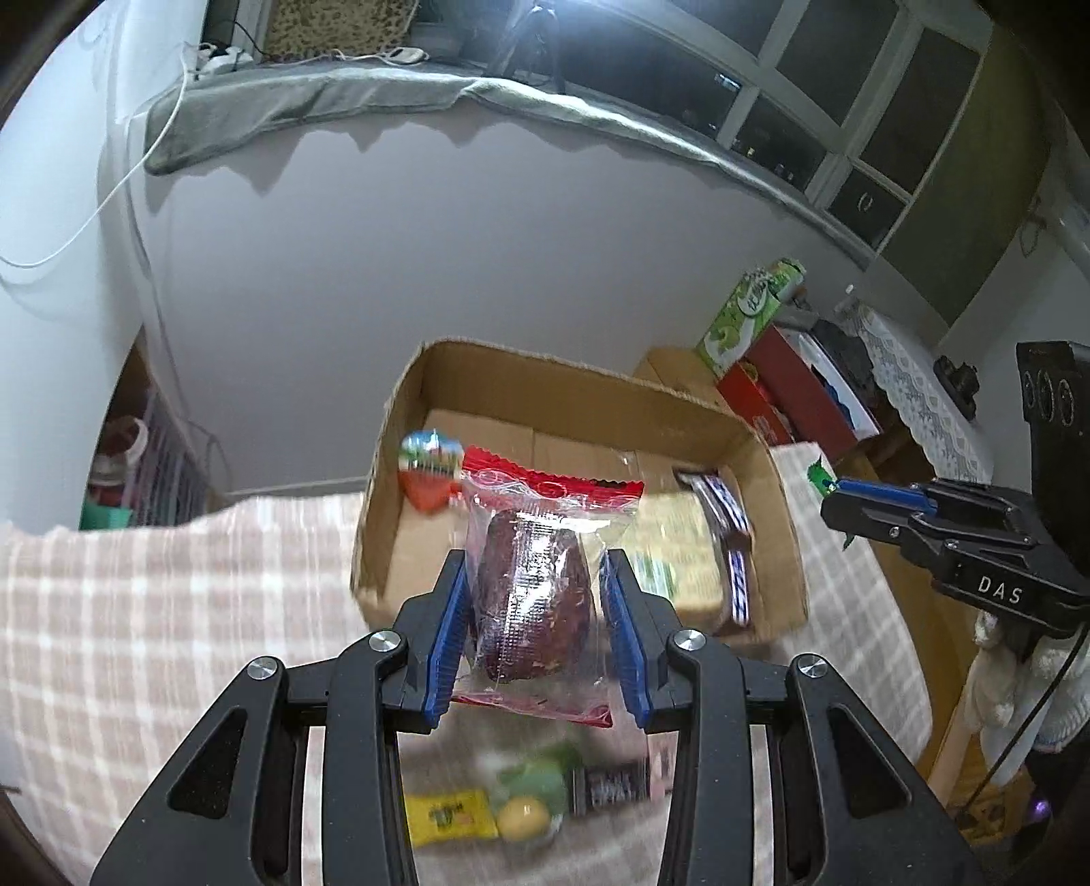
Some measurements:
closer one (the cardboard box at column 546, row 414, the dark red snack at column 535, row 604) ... the dark red snack
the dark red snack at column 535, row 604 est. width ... 0.030 m
